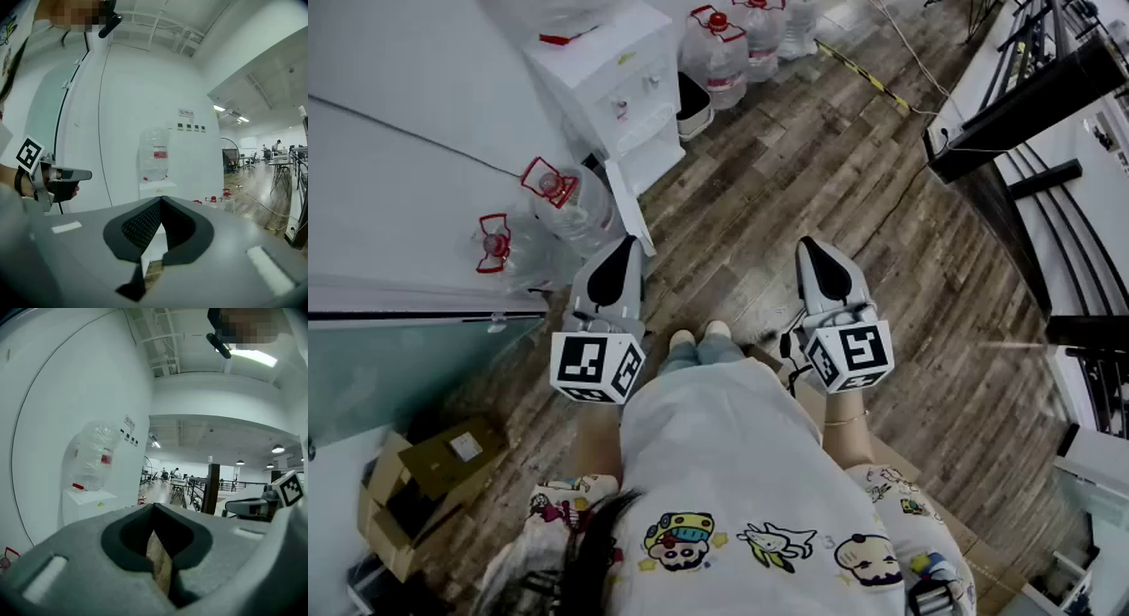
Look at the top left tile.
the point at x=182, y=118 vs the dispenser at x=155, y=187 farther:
The point at x=182, y=118.
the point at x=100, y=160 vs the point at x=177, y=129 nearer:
The point at x=100, y=160.
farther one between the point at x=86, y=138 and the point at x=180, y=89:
The point at x=180, y=89.
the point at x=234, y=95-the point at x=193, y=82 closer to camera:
The point at x=193, y=82.
